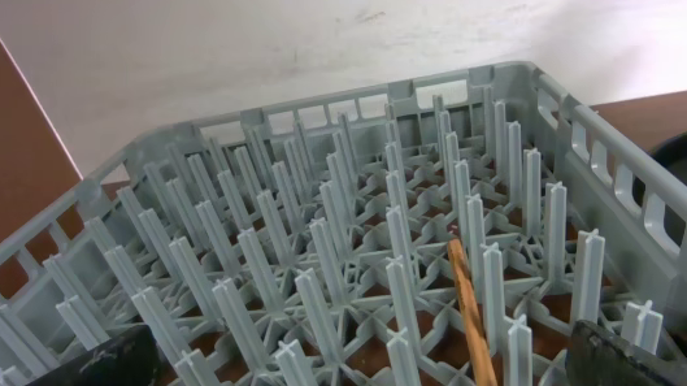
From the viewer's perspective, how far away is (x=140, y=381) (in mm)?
90

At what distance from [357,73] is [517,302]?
1.292 ft

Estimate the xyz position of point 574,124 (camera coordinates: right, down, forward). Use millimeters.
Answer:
(194, -58, 342)

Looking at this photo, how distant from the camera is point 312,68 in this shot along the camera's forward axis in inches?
23.11

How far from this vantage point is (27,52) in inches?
24.43

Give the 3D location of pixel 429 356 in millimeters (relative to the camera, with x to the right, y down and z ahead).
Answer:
(58, 109, 278)

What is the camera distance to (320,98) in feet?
1.707

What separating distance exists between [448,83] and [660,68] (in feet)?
0.938

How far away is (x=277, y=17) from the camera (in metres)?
0.559

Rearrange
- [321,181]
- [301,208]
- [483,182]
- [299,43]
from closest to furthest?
1. [483,182]
2. [301,208]
3. [321,181]
4. [299,43]

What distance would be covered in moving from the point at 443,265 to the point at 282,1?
0.404 meters

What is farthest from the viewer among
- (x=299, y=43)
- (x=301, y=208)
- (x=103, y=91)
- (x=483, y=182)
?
(x=103, y=91)

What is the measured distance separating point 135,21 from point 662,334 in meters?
0.661

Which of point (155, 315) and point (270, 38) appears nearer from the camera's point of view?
point (155, 315)

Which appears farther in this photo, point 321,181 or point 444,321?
point 321,181

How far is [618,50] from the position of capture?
20.82 inches

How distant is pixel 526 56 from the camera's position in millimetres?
546

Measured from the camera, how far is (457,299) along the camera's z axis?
301 mm

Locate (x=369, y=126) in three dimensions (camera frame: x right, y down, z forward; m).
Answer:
(0.033, -0.083, 0.528)

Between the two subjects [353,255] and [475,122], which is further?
[475,122]

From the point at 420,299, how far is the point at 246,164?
11.82 inches

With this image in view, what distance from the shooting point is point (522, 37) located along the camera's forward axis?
1.756 ft

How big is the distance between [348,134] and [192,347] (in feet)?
1.001
